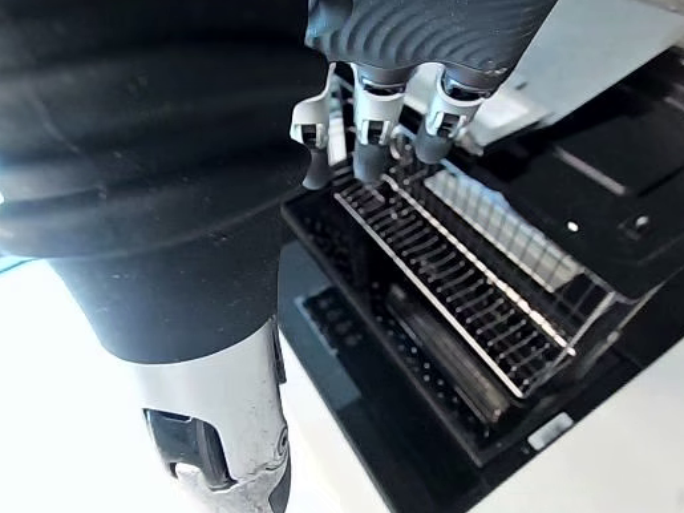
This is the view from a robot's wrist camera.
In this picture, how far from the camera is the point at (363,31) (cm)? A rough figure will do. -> 9
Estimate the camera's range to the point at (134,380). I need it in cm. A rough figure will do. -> 7
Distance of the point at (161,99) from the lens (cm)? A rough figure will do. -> 5
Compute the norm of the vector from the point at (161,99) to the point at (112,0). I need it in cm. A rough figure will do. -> 1
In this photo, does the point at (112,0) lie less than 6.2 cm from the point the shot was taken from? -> yes
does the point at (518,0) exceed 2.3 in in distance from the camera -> yes
